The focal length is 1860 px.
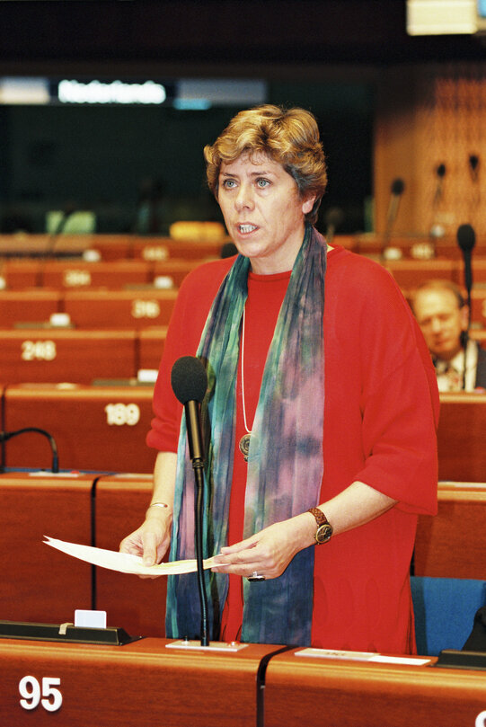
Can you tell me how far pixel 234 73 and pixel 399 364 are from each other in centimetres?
1499

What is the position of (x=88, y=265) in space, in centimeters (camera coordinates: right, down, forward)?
(-94, -60, 1133)

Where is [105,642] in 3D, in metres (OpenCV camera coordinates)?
(-0.17, 0.35, 2.31)

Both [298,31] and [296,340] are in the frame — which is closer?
[296,340]

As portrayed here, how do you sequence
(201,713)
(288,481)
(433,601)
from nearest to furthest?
(201,713) → (288,481) → (433,601)

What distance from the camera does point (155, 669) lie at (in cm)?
216

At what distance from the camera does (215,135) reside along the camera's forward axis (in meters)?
18.6

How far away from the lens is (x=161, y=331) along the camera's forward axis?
7.02m

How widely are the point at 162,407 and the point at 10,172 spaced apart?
635 inches

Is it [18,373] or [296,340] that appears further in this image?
[18,373]

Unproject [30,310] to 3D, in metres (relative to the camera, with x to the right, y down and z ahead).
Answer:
(-1.03, -0.26, 8.99)

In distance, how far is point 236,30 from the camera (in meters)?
15.7

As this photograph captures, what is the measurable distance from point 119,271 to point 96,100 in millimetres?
7135

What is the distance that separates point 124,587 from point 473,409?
1212mm

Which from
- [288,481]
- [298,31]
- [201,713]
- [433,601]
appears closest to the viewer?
[201,713]

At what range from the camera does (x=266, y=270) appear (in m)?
2.95

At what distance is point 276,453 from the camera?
268cm

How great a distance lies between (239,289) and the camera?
296cm

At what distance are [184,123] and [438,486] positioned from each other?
15116mm

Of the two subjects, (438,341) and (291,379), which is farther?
(438,341)

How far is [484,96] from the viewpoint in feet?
54.4

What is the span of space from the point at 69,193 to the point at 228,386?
16.3 meters

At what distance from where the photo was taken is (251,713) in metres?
2.09
